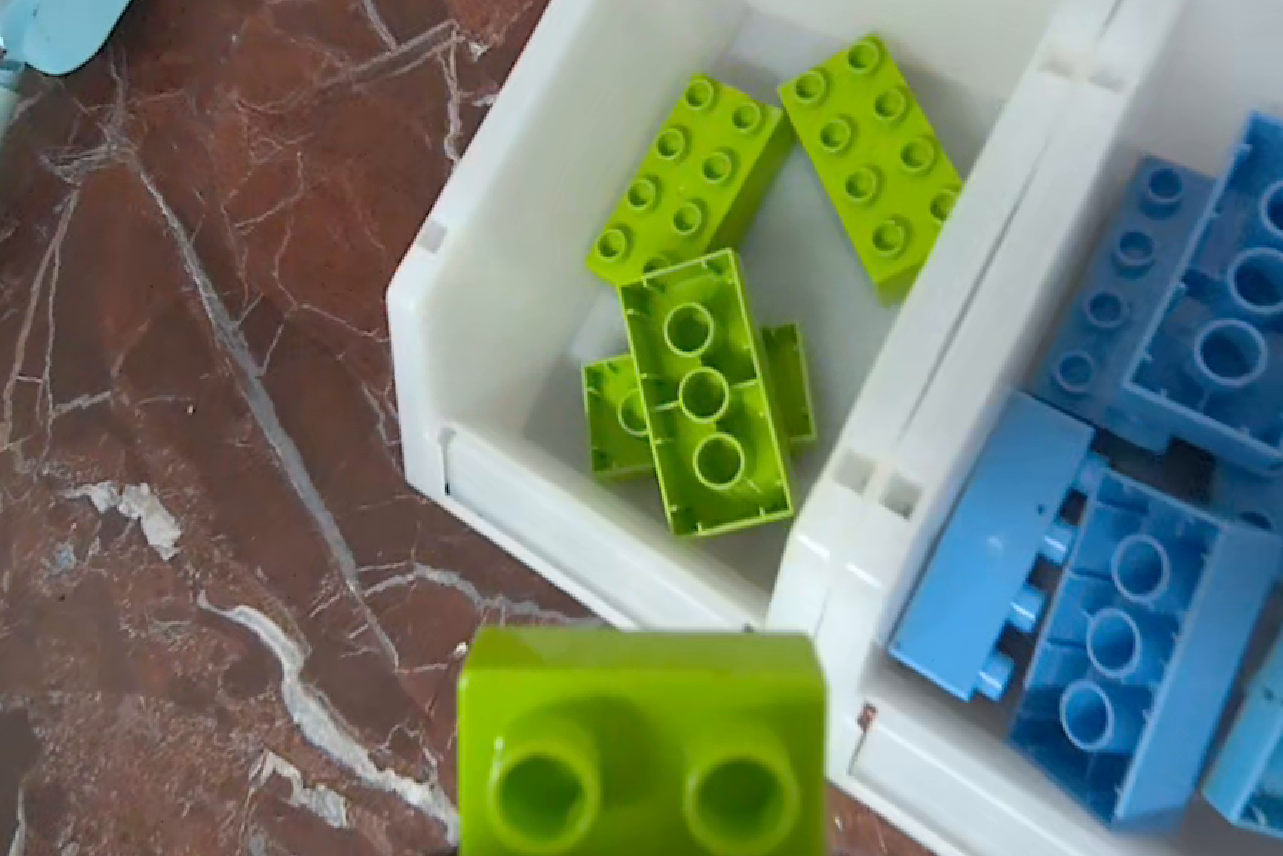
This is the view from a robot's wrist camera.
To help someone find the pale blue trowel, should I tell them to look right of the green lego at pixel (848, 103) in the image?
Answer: no
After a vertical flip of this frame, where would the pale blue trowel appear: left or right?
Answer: left
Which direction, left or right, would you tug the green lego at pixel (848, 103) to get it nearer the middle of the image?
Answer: left
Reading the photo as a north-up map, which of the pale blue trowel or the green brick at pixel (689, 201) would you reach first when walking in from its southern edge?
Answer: the green brick
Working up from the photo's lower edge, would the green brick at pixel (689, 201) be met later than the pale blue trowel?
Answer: no
